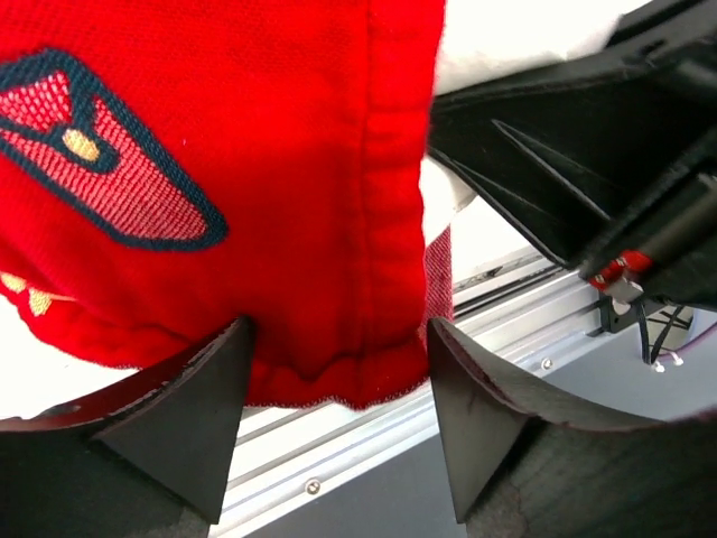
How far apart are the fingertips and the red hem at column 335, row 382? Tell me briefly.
Around 2.4 centimetres, I'd say.
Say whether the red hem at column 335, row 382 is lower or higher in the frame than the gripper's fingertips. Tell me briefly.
The red hem at column 335, row 382 is lower in the frame.
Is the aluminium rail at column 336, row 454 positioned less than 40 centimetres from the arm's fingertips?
Yes
